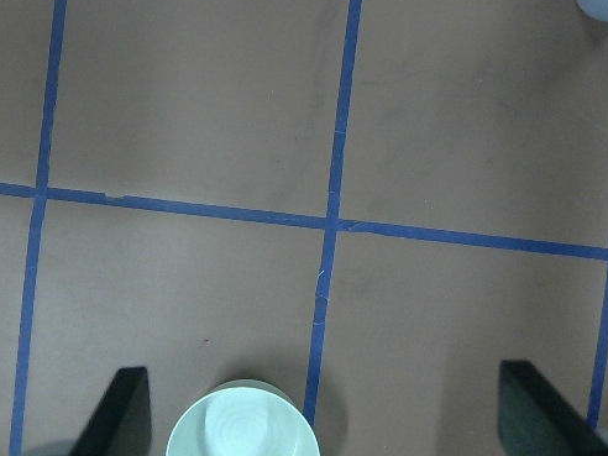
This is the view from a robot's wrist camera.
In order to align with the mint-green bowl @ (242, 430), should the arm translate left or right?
left

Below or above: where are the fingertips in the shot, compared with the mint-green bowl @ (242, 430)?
above

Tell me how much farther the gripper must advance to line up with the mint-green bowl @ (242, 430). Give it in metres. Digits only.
0.303

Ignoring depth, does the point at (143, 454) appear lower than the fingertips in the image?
yes

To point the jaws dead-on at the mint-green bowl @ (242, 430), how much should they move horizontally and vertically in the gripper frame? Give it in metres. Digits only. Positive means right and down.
(-0.044, 0.193)

